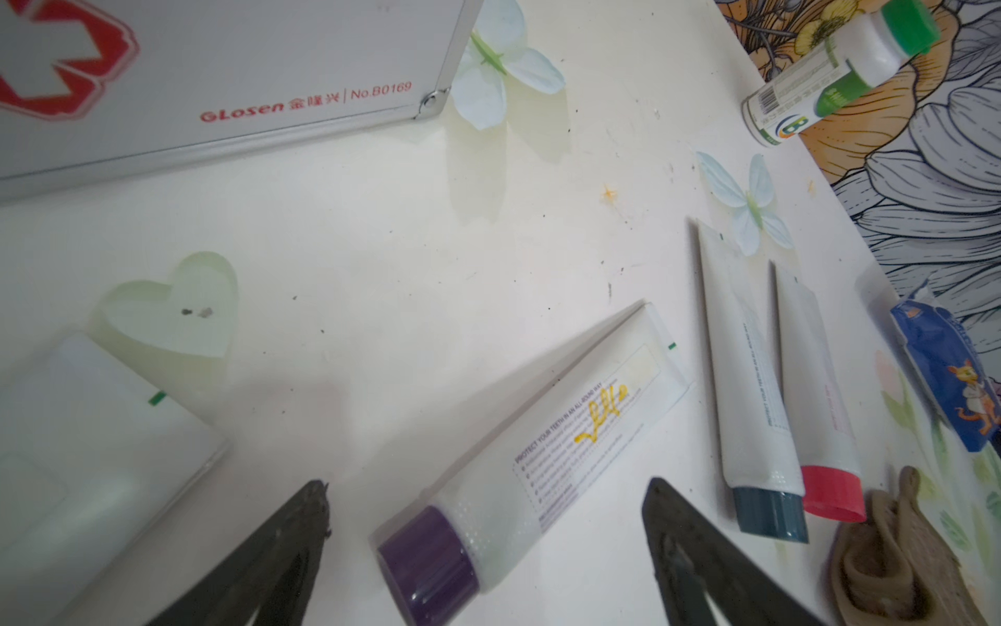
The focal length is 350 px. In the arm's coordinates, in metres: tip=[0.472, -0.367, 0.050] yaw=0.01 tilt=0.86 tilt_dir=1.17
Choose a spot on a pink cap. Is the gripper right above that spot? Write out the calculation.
Pink cap: pixel (832, 495)
Where the gripper would land: (462, 488)
Error right in the image ≈ 0.213 m
Error up in the image ≈ -0.018 m
Image right, in the arm's axes = (cos(yaw), sin(yaw)) = (cos(0.01), sin(0.01)) = (1.000, 0.010)
Image up, in the arm's axes = (-sin(yaw), cos(yaw)) = (-0.010, 1.000)
Move = error right × image right + error up × image up = 0.213 × (1.000, 0.010) + (-0.018) × (-0.010, 1.000) = (0.213, -0.016) m
New position = tip + move = (0.472, -0.367) + (0.213, -0.016) = (0.685, -0.383) m
Distance to move = √(0.213² + (-0.016)²) = 0.214 m
Lined up (within 0.02 m)? 0.214 ≥ 0.02, so no
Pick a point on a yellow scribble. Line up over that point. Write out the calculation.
Yellow scribble: pixel (604, 417)
Where the gripper would land: (462, 488)
Error right in the image ≈ 0.065 m
Error up in the image ≈ 0.021 m
Image right, in the arm's axes = (cos(yaw), sin(yaw)) = (cos(0.01), sin(0.01)) = (1.000, 0.010)
Image up, in the arm's axes = (-sin(yaw), cos(yaw)) = (-0.010, 1.000)
Move = error right × image right + error up × image up = 0.065 × (1.000, 0.010) + 0.021 × (-0.010, 1.000) = (0.065, 0.022) m
New position = tip + move = (0.472, -0.367) + (0.065, 0.022) = (0.537, -0.345) m
Distance to move = √(0.065² + 0.022²) = 0.069 m
Already lined up (within 0.02 m)? 0.069 ≥ 0.02, so no
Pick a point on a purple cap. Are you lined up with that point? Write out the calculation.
Purple cap: pixel (429, 565)
Where the gripper would land: (462, 488)
Error right in the image ≈ -0.012 m
Error up in the image ≈ -0.018 m
Image right, in the arm's axes = (cos(yaw), sin(yaw)) = (cos(0.01), sin(0.01)) = (1.000, 0.010)
Image up, in the arm's axes = (-sin(yaw), cos(yaw)) = (-0.010, 1.000)
Move = error right × image right + error up × image up = -0.012 × (1.000, 0.010) + (-0.018) × (-0.010, 1.000) = (-0.012, -0.018) m
New position = tip + move = (0.472, -0.367) + (-0.012, -0.018) = (0.460, -0.385) m
Distance to move = √((-0.012)² + (-0.018)²) = 0.022 m
Lined up (within 0.02 m)? 0.022 ≥ 0.02, so no
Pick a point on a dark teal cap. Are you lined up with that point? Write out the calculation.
Dark teal cap: pixel (771, 515)
Where the gripper would land: (462, 488)
Error right in the image ≈ 0.153 m
Error up in the image ≈ -0.022 m
Image right, in the arm's axes = (cos(yaw), sin(yaw)) = (cos(0.01), sin(0.01)) = (1.000, 0.010)
Image up, in the arm's axes = (-sin(yaw), cos(yaw)) = (-0.010, 1.000)
Move = error right × image right + error up × image up = 0.153 × (1.000, 0.010) + (-0.022) × (-0.010, 1.000) = (0.153, -0.020) m
New position = tip + move = (0.472, -0.367) + (0.153, -0.020) = (0.625, -0.387) m
Distance to move = √(0.153² + (-0.020)²) = 0.154 m
Lined up (within 0.02 m)? 0.154 ≥ 0.02, so no
